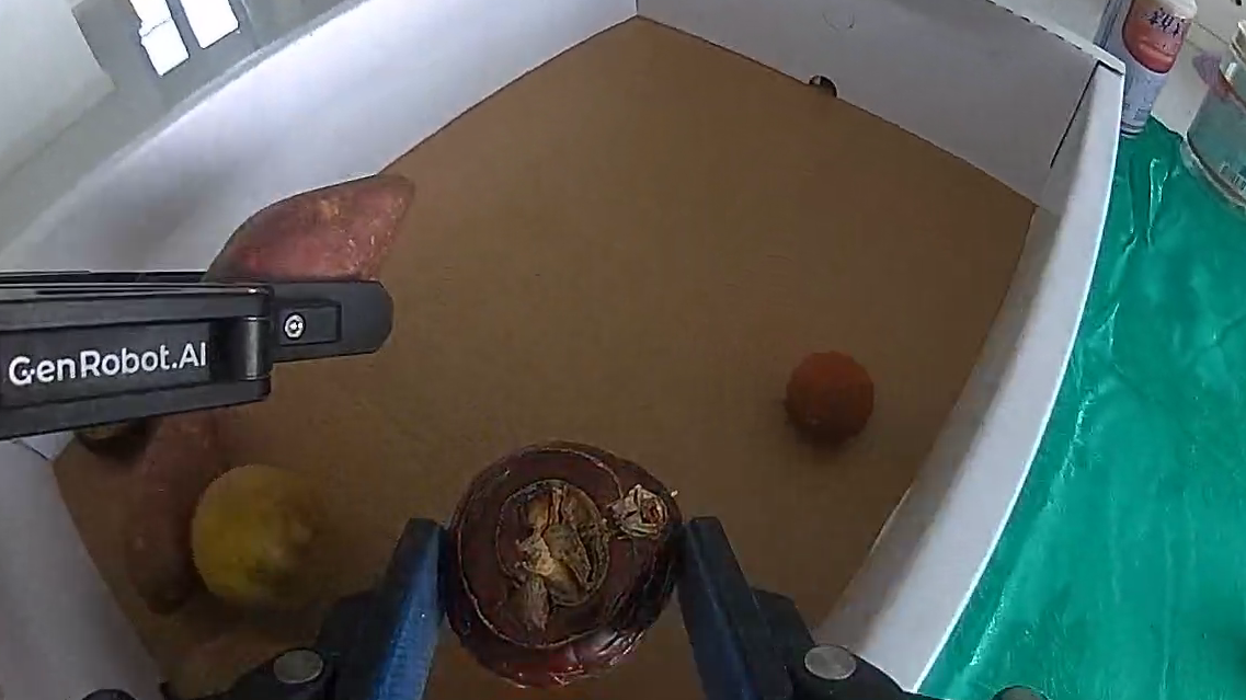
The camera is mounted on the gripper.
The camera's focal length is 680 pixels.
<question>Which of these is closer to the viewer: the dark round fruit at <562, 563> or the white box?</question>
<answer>The dark round fruit</answer>
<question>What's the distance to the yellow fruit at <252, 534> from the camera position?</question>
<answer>18.5 centimetres</answer>
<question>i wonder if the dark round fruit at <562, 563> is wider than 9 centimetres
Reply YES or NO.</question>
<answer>NO</answer>
